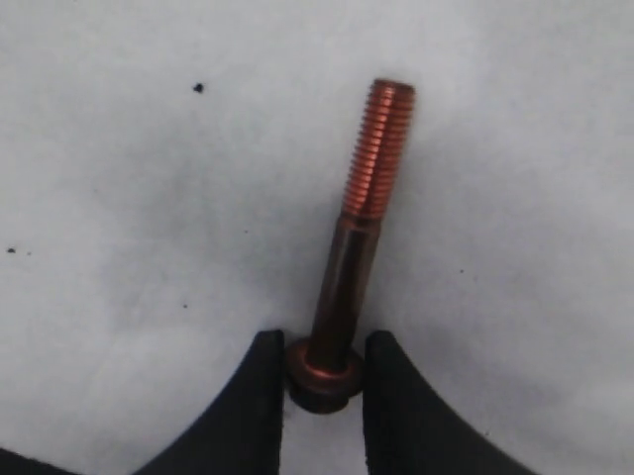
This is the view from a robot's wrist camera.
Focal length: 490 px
(1) For this image, determine the depth of the point at (368, 366). No need to be exact.
Solution: 90mm
(2) Estimate how far the bolt at pixel (359, 247) lies from the point at (207, 256) in the physical scene. No need to be exact.
Solution: 36mm
(3) Would you say the bolt at pixel (359, 247) lies more than 220mm from where the camera is?
Solution: Nope
(4) From the viewpoint of this shot, is the point at (46, 148) under 200mm away?
Solution: Yep
